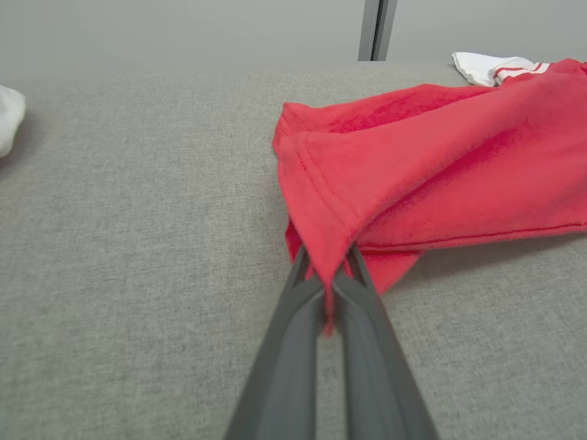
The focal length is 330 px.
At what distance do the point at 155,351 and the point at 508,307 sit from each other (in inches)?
6.35

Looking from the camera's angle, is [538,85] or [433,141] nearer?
[433,141]

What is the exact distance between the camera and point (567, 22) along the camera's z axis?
635mm

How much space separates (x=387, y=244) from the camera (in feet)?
0.51

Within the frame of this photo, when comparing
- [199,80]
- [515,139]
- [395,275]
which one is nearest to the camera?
[395,275]

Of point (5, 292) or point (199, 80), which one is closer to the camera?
point (5, 292)

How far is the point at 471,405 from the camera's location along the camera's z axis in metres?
0.12

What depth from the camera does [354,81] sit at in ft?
1.07

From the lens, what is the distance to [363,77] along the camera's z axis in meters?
0.34

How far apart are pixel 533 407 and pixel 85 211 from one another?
9.47 inches

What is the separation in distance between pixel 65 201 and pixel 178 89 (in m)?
0.16

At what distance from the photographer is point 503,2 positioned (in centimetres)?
60.3

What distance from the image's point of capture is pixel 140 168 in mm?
225

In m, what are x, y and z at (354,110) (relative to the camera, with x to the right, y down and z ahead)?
(0.045, -0.080, 0.236)

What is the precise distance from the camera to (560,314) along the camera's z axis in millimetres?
144

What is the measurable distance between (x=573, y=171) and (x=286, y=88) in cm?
24.4

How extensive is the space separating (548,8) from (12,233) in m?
0.93

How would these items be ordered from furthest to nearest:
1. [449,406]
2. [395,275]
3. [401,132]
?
[401,132] > [395,275] > [449,406]

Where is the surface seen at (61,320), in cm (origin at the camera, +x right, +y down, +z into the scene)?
(-10.1, 4.4, 15.6)

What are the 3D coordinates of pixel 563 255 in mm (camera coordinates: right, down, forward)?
(152, 20, 166)

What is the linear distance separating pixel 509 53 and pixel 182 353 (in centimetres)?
87.8

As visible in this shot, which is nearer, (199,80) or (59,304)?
(59,304)

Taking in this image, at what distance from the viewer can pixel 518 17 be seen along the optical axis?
624mm
